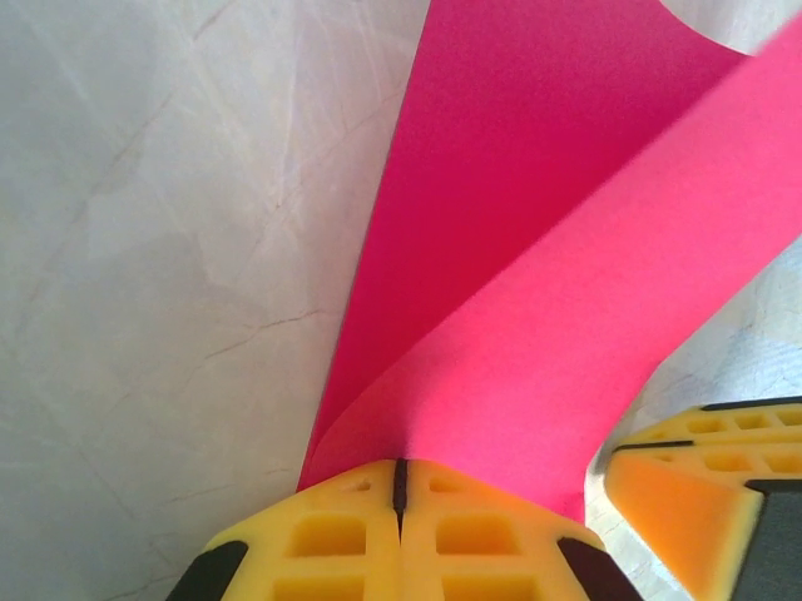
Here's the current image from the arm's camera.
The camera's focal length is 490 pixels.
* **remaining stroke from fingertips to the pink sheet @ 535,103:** 1.4 cm
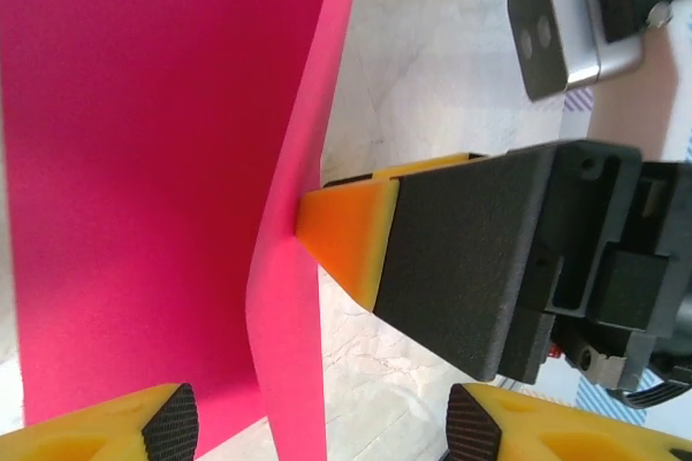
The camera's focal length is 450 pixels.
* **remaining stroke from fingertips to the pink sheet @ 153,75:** 6.4 cm
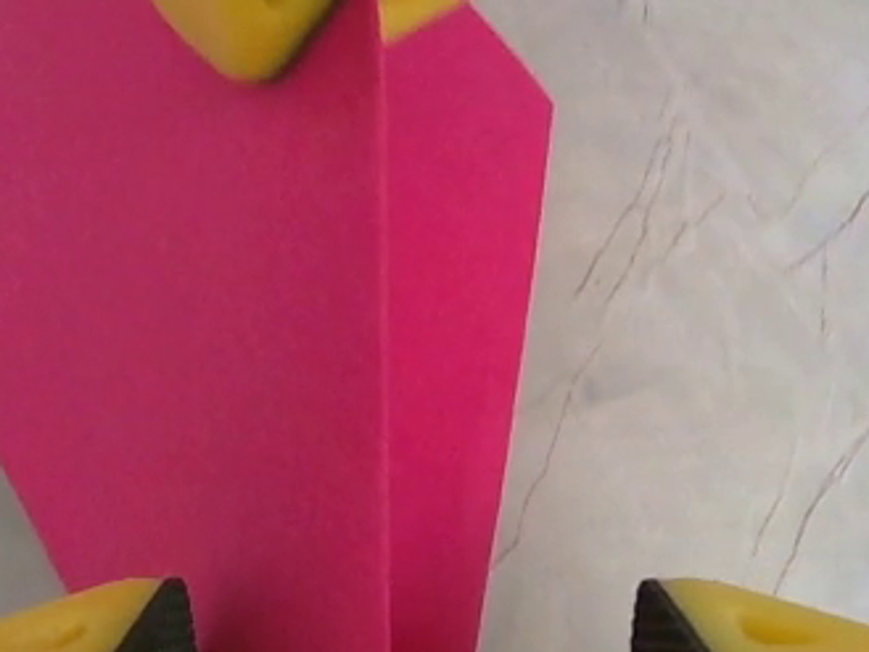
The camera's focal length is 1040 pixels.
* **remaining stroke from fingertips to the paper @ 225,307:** 2.2 cm
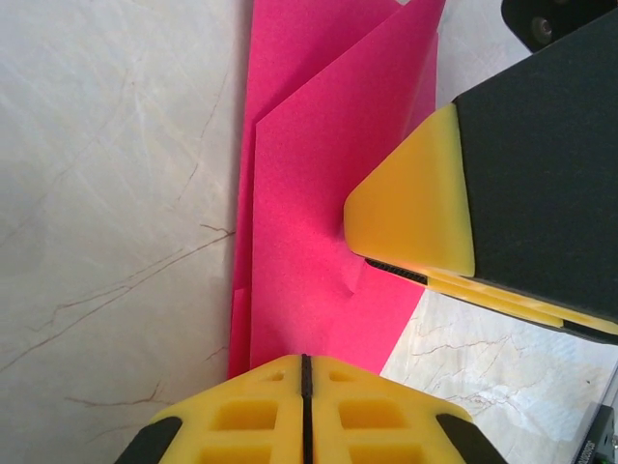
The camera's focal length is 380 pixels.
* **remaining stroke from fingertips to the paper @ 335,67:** 4.9 cm
